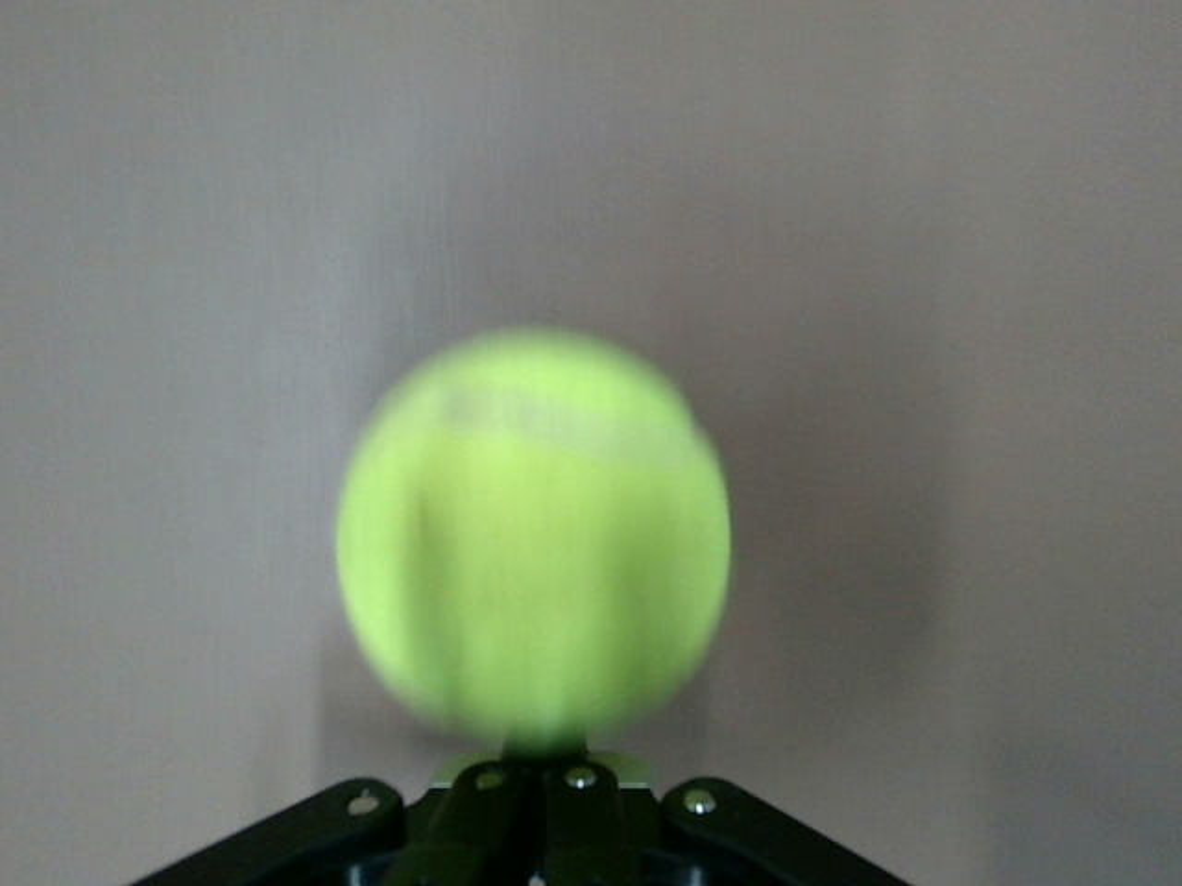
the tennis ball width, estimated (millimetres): 71
